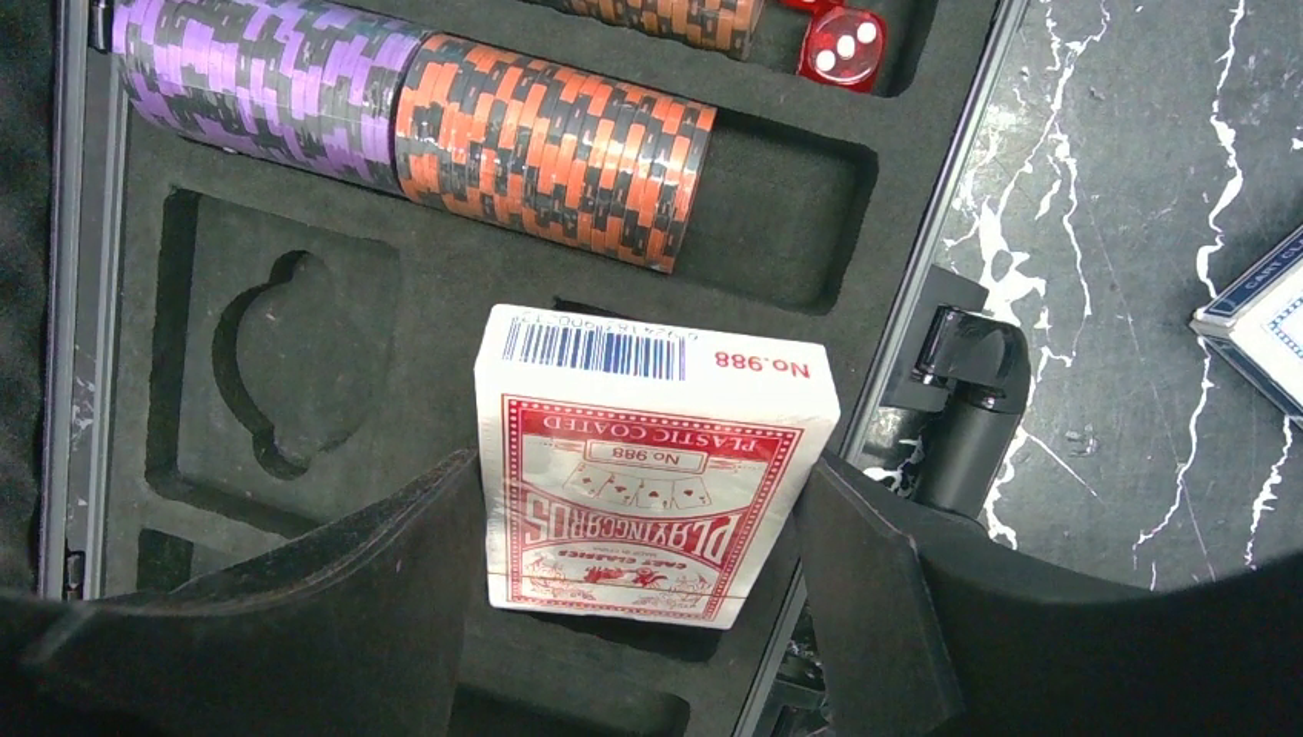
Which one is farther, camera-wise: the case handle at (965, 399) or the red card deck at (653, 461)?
The case handle
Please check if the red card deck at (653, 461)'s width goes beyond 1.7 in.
Yes
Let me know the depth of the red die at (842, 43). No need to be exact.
~6 in
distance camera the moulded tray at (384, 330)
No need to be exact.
~7 in
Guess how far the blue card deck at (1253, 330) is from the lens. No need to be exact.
~7 in
